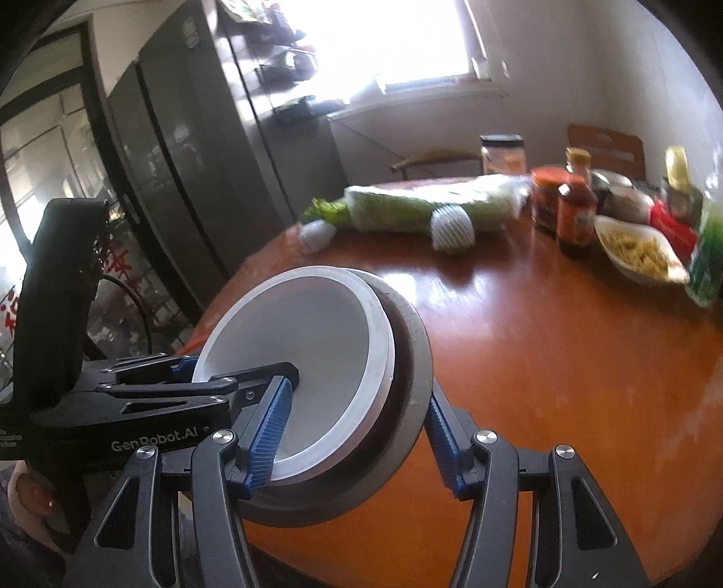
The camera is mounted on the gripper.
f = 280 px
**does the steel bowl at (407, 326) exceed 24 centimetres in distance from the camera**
No

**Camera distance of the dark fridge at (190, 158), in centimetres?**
86.4 centimetres

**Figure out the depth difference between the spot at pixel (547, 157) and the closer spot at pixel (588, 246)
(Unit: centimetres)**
68.3 centimetres

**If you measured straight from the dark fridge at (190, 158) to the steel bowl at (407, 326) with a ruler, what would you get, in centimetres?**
119.7 centimetres

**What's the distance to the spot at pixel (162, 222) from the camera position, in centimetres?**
119.2 centimetres

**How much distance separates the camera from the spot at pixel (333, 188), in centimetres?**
128.6 centimetres

